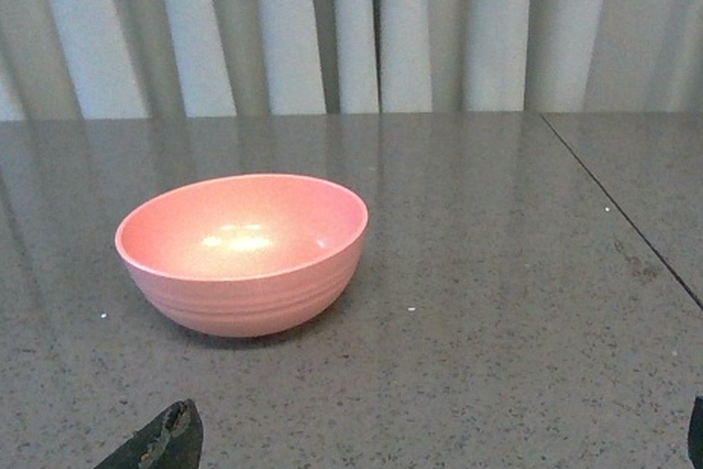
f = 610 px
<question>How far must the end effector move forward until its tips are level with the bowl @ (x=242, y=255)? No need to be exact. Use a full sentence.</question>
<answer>The forward distance from the fingertips along the gripper's axis to the bowl is 27 centimeters.</answer>
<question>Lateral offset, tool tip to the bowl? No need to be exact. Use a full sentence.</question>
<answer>Seen from the wrist camera, the bowl is offset from the fingertips by 10 centimeters left.</answer>
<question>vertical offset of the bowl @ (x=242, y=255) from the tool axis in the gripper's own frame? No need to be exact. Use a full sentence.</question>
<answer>The gripper's vertical error to the bowl @ (x=242, y=255), expressed in its own frame, is 11 centimeters down.</answer>
